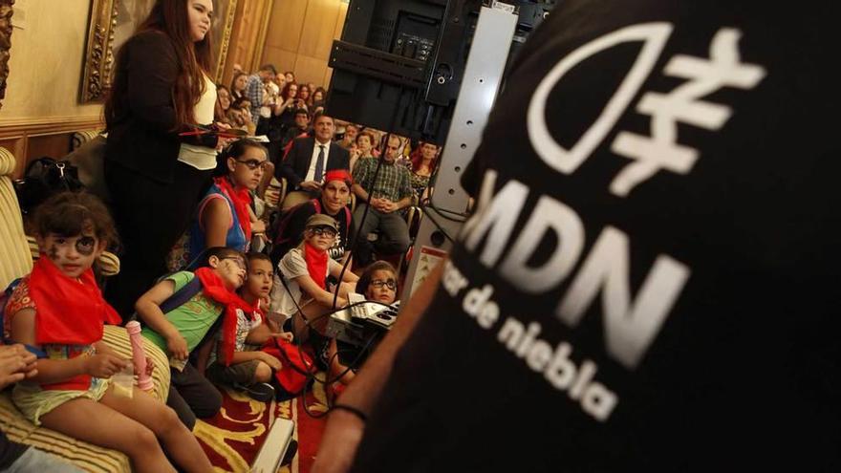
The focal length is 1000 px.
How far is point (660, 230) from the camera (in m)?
1.527
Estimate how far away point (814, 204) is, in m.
1.481
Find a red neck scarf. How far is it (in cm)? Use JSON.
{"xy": [68, 313], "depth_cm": 284.3}
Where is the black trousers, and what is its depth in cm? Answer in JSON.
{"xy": [147, 225], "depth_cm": 378.8}
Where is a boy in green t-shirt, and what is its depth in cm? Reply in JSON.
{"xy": [192, 328], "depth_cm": 362.0}
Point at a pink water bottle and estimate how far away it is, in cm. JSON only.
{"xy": [139, 354], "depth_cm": 308.7}
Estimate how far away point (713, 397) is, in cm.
151.2
